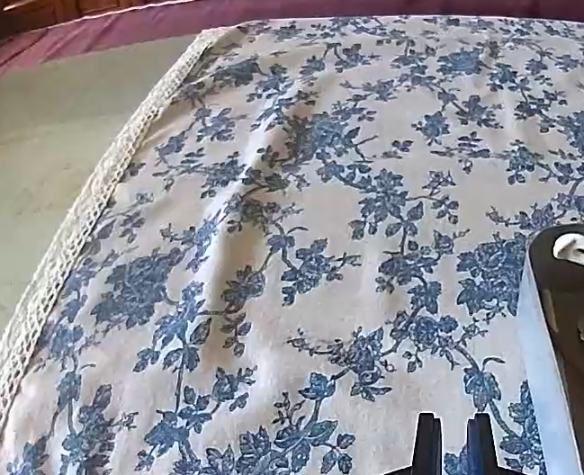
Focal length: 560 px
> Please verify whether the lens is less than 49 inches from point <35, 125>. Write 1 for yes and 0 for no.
1
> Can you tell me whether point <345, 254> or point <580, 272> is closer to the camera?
Point <580, 272>
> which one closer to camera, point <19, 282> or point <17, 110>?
Point <19, 282>
